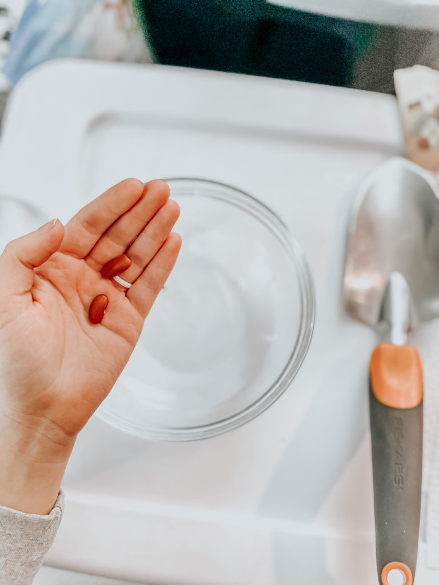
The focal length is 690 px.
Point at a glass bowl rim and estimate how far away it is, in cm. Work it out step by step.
Position in the image: (298, 345)
Opposite edges: (200, 439), (277, 216)
Size in the image = √((277 - 200)² + (439 - 216)²) = 236 px
Actual size ≈ 17.8 cm
Distance = focal length · actual size / size in the image = 690 · 17.8 / 236 = 52.0 cm
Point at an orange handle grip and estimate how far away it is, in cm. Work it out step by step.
Position in the image: (396, 375)
Opposite edges: (387, 343), (406, 408)
Size in the image = √((406 - 387)² + (408 - 343)²) = 68 px
Actual size ≈ 4.9 cm
Distance = focal length · actual size / size in the image = 690 · 4.9 / 68 = 49.7 cm
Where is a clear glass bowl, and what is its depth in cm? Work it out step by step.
Position in the image: (217, 322)
Opposite edges: (171, 440), (263, 204)
Size in the image = √((263 - 171)² + (440 - 204)²) = 253 px
Actual size ≈ 20.3 cm
Distance = focal length · actual size / size in the image = 690 · 20.3 / 253 = 55.4 cm
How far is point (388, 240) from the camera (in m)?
0.55
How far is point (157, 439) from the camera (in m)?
0.52
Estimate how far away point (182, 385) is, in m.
0.55
